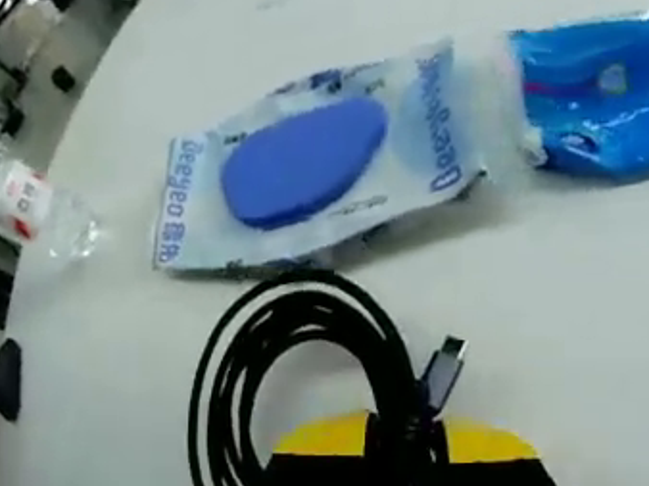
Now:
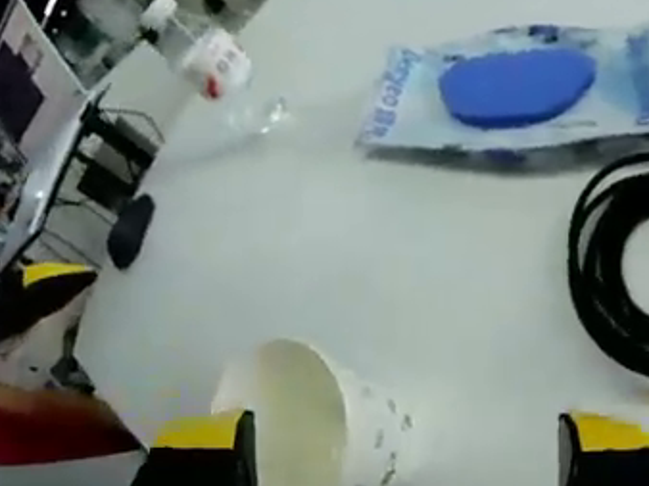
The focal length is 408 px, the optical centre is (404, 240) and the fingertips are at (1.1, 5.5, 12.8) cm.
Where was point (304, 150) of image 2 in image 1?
[117, 279]
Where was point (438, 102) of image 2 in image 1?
[222, 203]
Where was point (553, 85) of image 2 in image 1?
[337, 153]
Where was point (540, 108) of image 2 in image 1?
[324, 189]
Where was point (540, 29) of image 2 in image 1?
[322, 78]
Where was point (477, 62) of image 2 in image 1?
[258, 138]
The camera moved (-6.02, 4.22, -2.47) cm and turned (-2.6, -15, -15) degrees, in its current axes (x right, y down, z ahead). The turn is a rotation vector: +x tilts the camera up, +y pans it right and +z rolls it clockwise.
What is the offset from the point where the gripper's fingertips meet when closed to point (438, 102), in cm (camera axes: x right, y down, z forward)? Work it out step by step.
Same point in image 1: (222, 203)
Lens distortion: too large to triangulate
Estimated depth: about 27.3 cm
Right of the camera: about 2.4 cm
Down from the camera: about -9.7 cm
Offset = (right, down, depth) - fingertips = (2.4, -9.7, 27.3) - (1.1, 5.5, 12.8) = (1.3, -15.2, 14.5) cm
If I closed now, would that point be between the fingertips? no
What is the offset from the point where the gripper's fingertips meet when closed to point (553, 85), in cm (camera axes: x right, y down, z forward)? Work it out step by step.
Same point in image 1: (337, 153)
Lens distortion: too large to triangulate
Estimated depth: about 22.6 cm
Right of the camera: about 9.2 cm
Down from the camera: about -9.6 cm
Offset = (right, down, depth) - fingertips = (9.2, -9.6, 22.6) - (1.1, 5.5, 12.8) = (8.1, -15.1, 9.8) cm
If I closed now, would that point be between the fingertips? no
